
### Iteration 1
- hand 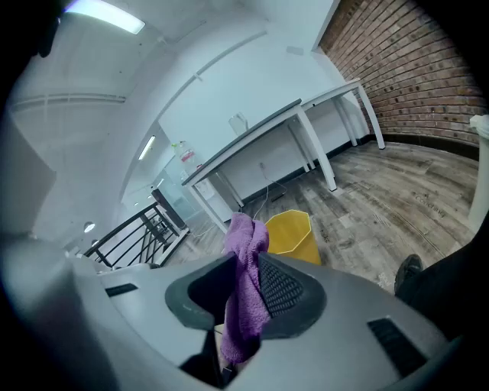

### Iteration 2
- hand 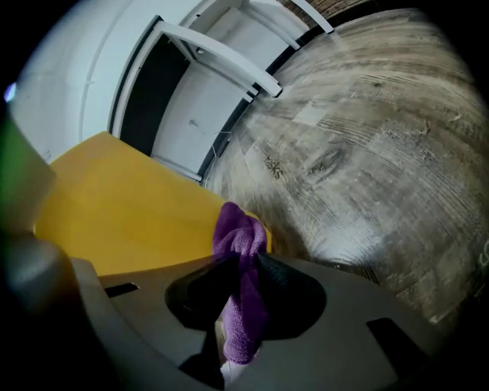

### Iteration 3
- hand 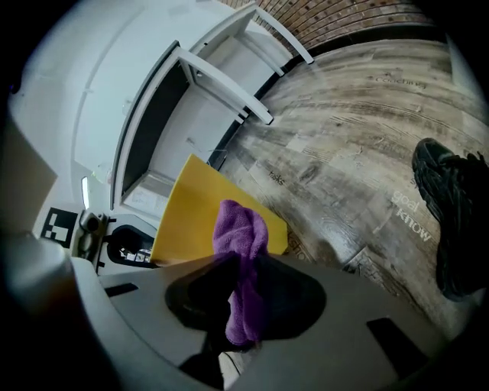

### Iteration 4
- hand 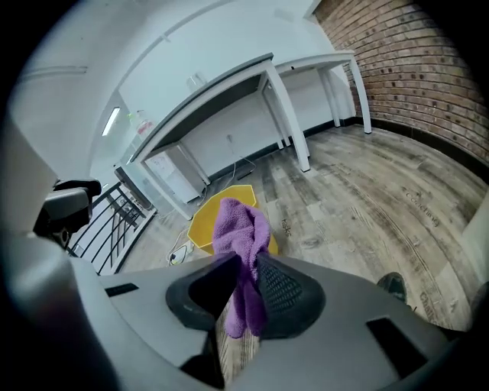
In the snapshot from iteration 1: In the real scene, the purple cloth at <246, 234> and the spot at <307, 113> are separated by 169.5 centimeters, point to point.
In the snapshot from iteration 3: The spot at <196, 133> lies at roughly 117.3 centimeters from the camera.
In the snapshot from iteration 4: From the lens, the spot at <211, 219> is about 38.9 centimeters away.
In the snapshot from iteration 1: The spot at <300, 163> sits 149.1 centimeters from the camera.
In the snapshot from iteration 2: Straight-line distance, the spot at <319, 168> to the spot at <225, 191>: 39.2 centimeters.
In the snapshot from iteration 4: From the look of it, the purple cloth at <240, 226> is 12.2 centimeters from the camera.
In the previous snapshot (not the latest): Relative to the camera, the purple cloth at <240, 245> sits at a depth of 10.7 centimeters.
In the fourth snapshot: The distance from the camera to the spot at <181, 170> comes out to 125.3 centimeters.
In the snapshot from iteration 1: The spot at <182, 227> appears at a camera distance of 233.8 centimeters.
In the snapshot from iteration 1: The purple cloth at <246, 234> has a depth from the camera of 12.4 centimeters.
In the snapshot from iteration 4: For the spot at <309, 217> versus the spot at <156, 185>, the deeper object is the spot at <156, 185>.
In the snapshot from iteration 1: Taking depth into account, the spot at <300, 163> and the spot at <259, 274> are 165.7 centimeters apart.
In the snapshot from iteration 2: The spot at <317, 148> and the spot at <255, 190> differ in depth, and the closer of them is the spot at <317, 148>.
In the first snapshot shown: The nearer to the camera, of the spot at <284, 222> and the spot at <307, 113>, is the spot at <284, 222>.
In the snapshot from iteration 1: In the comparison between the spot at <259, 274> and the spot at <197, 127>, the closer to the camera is the spot at <259, 274>.
